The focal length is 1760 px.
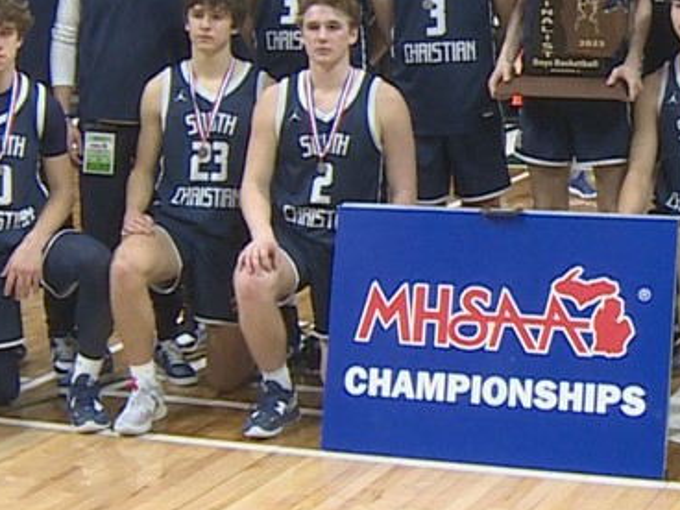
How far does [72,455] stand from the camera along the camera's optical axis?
17.5 feet

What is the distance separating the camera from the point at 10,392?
582cm

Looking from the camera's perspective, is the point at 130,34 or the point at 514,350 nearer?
the point at 514,350

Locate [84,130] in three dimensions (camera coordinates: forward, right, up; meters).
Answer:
(6.09, -0.85, 0.42)

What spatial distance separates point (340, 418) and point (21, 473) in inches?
35.3

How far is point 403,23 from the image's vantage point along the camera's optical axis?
5.70 metres

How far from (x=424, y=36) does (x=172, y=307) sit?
137 cm

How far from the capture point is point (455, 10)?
5623mm

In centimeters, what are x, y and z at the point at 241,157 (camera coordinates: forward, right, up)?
(558, -30, 30)

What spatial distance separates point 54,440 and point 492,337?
4.53 feet

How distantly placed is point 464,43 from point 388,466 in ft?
4.67

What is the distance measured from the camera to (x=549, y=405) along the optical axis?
16.3 feet

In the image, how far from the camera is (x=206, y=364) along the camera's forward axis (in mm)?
6204

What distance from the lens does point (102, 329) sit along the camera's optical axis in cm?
562

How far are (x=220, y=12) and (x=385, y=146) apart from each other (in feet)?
2.16

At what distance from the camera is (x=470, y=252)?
5102mm

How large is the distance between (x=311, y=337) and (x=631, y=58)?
148cm

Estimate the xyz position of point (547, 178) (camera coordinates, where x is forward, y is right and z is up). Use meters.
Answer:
(5.72, 0.67, 0.25)

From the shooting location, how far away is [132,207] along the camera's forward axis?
5658 mm
